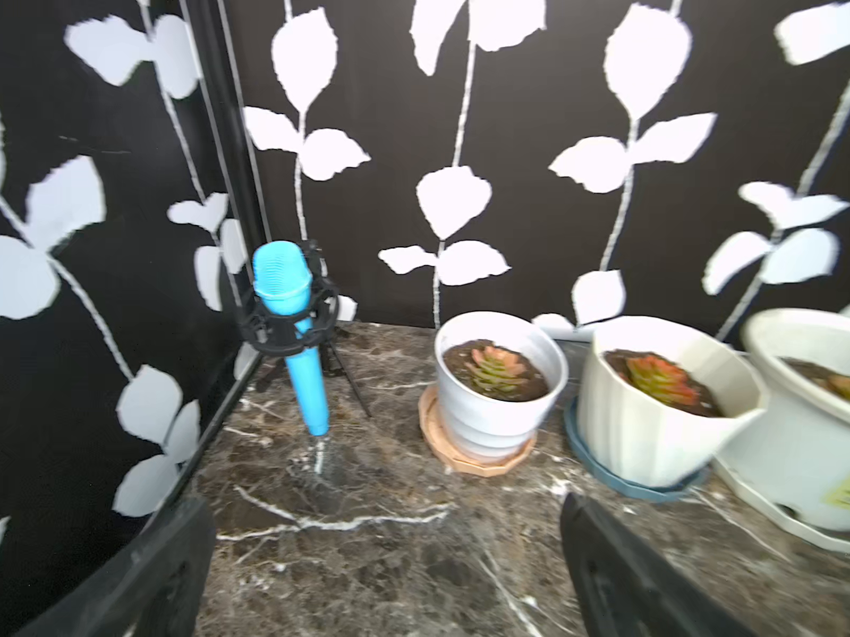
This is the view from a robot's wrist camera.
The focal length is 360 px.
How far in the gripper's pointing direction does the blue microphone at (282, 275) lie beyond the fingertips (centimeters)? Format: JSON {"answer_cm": 22.1}
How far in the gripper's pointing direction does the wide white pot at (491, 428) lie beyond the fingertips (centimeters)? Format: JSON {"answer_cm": 19.6}
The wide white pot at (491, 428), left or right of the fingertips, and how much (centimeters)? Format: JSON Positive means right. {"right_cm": 10.2}
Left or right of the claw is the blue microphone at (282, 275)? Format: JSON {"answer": "left"}
